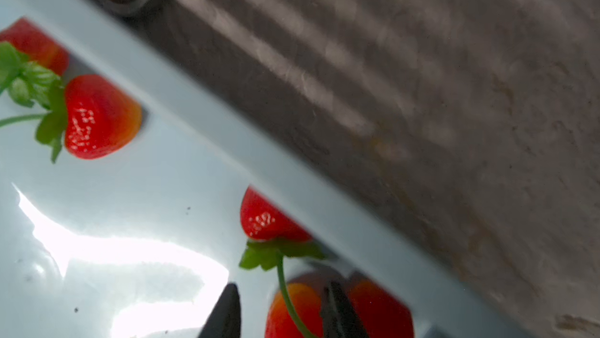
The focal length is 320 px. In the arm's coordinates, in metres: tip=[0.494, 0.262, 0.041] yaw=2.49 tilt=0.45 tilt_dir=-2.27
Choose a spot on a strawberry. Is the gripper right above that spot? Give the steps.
Strawberry: pixel (105, 115)
Spot straight below the gripper: (287, 270)
Offset right in the picture ≈ -0.061 m
Offset up in the picture ≈ 0.052 m
Picture right, in the arm's axes = (cos(yaw), sin(yaw)) = (cos(2.49), sin(2.49)) = (-0.795, 0.606)
Picture up, in the arm's axes = (-sin(yaw), cos(yaw)) = (-0.606, -0.795)
Move = offset right × picture right + offset up × picture up = -0.061 × (-0.795, 0.606) + 0.052 × (-0.606, -0.795) = (0.017, -0.078) m
Target = tip + move = (0.494, 0.262) + (0.017, -0.078) = (0.511, 0.184) m
Distance to move = √(0.017² + (-0.078)²) = 0.080 m
Lined up (within 0.02 m)? 0.080 ≥ 0.02, so no
